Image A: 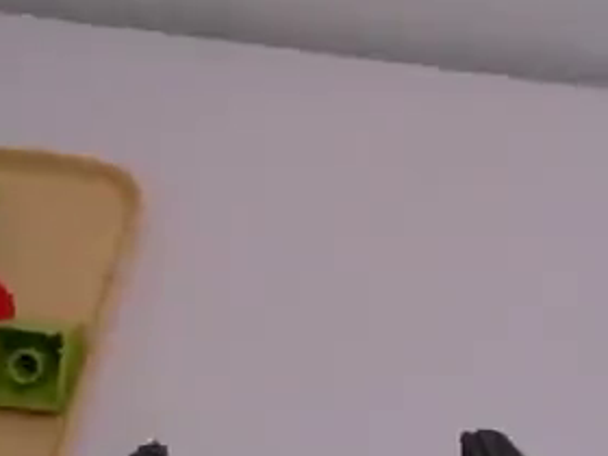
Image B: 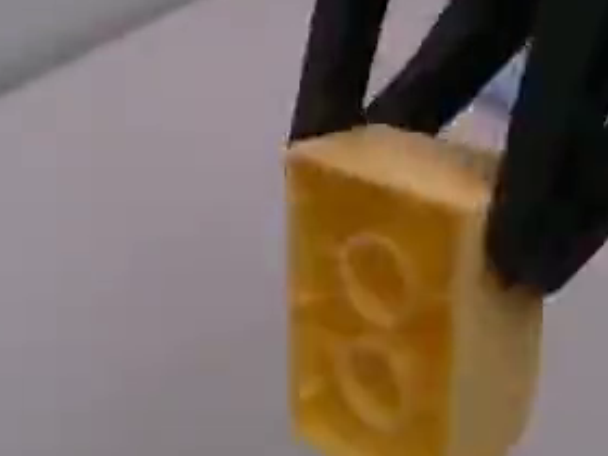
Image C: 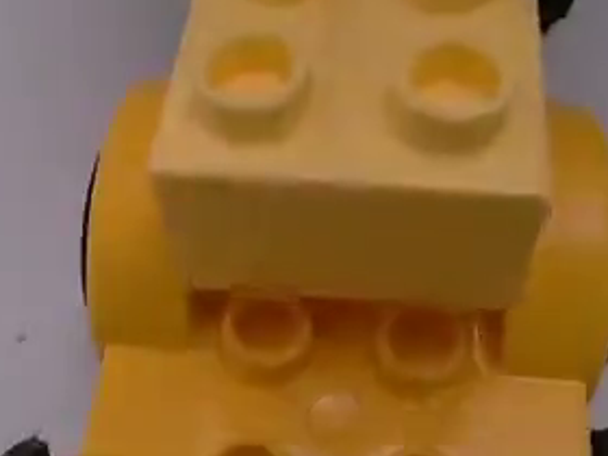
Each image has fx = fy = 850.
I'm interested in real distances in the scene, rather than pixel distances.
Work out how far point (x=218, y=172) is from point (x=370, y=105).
around 1.4 centimetres
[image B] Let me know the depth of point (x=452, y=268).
around 10.0 centimetres
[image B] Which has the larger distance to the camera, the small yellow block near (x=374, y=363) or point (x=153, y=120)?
point (x=153, y=120)
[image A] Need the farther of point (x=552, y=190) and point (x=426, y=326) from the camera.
point (x=552, y=190)
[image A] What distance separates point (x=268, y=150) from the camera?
around 49.1 centimetres
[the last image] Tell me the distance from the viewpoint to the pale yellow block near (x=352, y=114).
around 7.2 centimetres
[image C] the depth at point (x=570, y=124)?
around 9.3 centimetres
